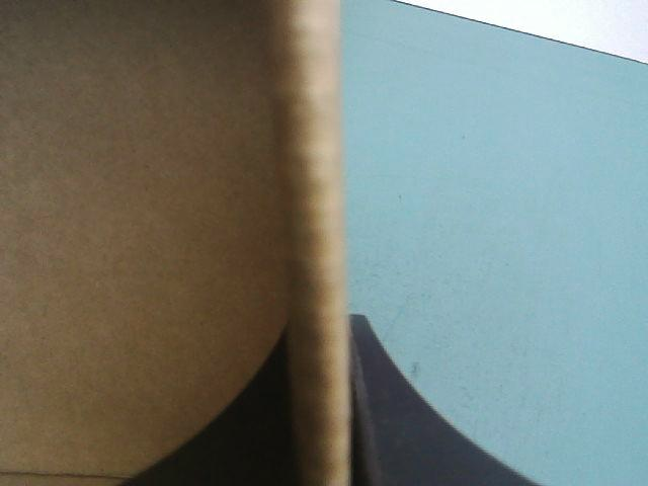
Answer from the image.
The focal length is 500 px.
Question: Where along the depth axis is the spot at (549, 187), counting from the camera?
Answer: 45.5 cm

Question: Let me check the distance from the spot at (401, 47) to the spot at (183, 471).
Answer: 49.2 cm

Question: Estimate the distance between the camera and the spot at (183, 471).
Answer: 6.1 cm

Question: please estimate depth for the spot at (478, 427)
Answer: 38.0 cm

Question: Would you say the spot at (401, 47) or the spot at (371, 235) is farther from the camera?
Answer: The spot at (401, 47)

